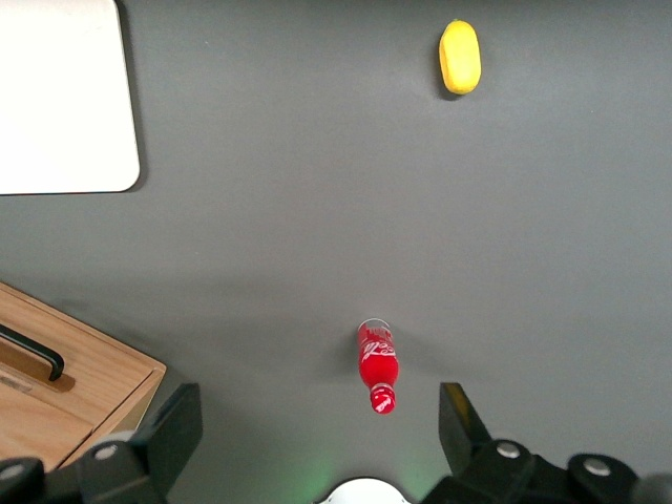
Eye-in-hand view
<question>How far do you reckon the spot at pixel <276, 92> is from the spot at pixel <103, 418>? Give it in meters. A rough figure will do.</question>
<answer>About 0.47 meters</answer>
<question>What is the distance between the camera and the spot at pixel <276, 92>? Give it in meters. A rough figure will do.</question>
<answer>About 0.55 meters</answer>
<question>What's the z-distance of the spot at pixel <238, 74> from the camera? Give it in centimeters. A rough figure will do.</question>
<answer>About 54 centimeters</answer>
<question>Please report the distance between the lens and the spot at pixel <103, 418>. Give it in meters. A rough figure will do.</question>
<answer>About 0.49 meters</answer>
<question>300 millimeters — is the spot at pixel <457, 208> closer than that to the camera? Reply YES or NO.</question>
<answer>NO</answer>
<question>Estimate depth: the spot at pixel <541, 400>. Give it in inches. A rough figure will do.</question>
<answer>About 26 inches</answer>
